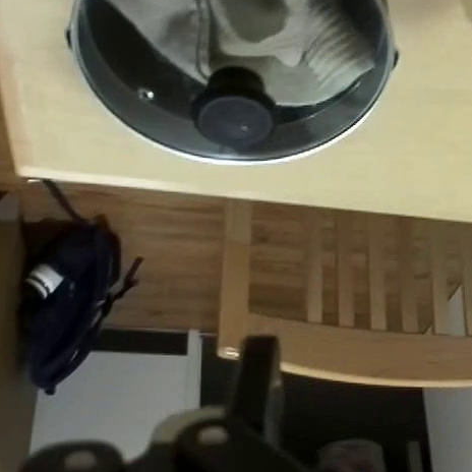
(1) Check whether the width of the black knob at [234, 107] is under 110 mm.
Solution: Yes.
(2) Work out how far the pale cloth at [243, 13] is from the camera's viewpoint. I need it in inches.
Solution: It's 19.1 in away.
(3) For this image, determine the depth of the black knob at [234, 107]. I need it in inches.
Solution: Roughly 18.0 in.
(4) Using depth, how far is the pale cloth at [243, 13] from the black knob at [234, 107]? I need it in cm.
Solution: Around 7.3 cm.
